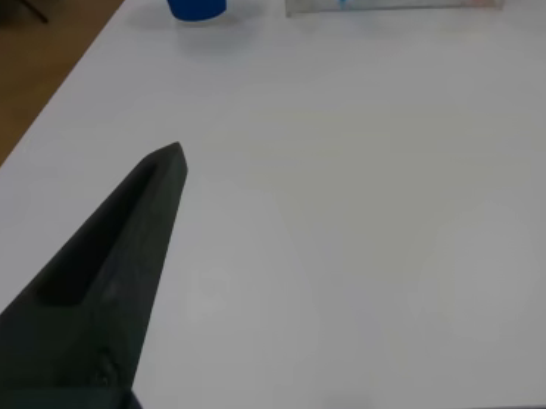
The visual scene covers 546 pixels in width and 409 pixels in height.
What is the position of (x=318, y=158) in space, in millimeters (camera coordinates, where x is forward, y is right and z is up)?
(335, 33, 33)

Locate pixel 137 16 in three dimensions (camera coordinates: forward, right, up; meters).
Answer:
(0.534, -0.147, 0.207)

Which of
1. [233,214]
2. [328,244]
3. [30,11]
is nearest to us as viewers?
[328,244]

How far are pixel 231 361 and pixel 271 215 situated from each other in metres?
0.095

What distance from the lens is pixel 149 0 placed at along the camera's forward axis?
56.2cm

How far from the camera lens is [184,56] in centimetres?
46.0

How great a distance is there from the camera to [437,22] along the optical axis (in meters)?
0.465

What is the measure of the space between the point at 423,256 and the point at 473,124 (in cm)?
13.7

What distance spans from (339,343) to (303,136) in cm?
16.8

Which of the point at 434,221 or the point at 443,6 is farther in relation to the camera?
the point at 443,6

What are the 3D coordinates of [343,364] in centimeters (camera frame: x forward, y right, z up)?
(22.8, 3.4, -7.6)

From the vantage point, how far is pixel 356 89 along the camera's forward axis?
0.393m

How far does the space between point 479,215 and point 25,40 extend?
2335 millimetres

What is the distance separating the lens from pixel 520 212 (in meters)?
0.278

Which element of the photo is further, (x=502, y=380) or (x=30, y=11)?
(x=30, y=11)

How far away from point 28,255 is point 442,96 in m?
0.314

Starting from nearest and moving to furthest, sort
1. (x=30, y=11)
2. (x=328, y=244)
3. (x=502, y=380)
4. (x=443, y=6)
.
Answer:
1. (x=502, y=380)
2. (x=328, y=244)
3. (x=443, y=6)
4. (x=30, y=11)

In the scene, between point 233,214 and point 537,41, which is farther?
point 537,41

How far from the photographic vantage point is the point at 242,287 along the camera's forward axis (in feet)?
0.874

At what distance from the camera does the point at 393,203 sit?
0.295 metres

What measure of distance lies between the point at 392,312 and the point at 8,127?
69.53 inches

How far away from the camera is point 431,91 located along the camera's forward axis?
379mm

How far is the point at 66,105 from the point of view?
0.418 metres
